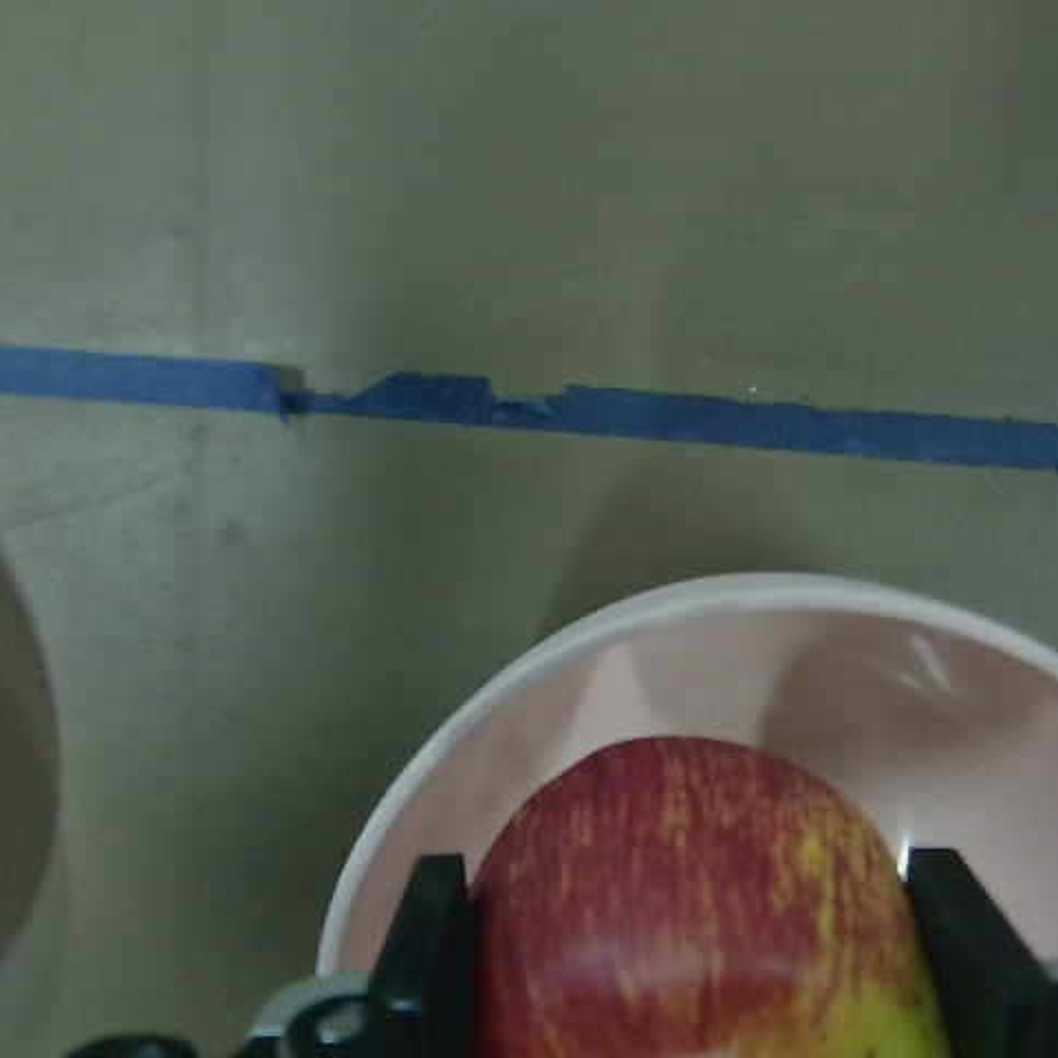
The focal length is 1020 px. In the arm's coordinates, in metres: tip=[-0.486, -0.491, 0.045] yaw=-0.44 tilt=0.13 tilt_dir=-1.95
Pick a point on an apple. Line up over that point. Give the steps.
Apple: at (688, 898)
Where the gripper would land: (662, 758)
Gap right in the picture ≈ -0.002 m
Gap up in the picture ≈ 0.019 m (measured parallel to the ground, though from here the point appears below the landing spot)
Picture right, in the arm's axes = (cos(yaw), sin(yaw)) = (cos(-0.44), sin(-0.44)) = (0.905, -0.426)
Picture up, in the arm's axes = (-sin(yaw), cos(yaw)) = (0.426, 0.905)
Move = gap right × picture right + gap up × picture up = -0.002 × (0.905, -0.426) + 0.019 × (0.426, 0.905) = (0.006, 0.018) m
Target = tip + move = (-0.486, -0.491) + (0.006, 0.018) = (-0.480, -0.473) m
Distance to move = √(0.006² + 0.018²) = 0.019 m
Already lined up (within 0.02 m)? 0.019 < 0.02, so yes
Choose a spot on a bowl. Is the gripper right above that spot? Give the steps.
Bowl: at (977, 743)
Where the gripper would land: (662, 758)
Gap right in the picture ≈ 0.064 m
Gap up in the picture ≈ 0.003 m
Picture right, in the arm's axes = (cos(yaw), sin(yaw)) = (cos(-0.44), sin(-0.44)) = (0.905, -0.426)
Picture up, in the arm's axes = (-sin(yaw), cos(yaw)) = (0.426, 0.905)
Move = gap right × picture right + gap up × picture up = 0.064 × (0.905, -0.426) + 0.003 × (0.426, 0.905) = (0.059, -0.025) m
Target = tip + move = (-0.486, -0.491) + (0.059, -0.025) = (-0.427, -0.516) m
Distance to move = √(0.059² + (-0.025)²) = 0.064 m
Lined up (within 0.02 m)? 0.064 ≥ 0.02, so no
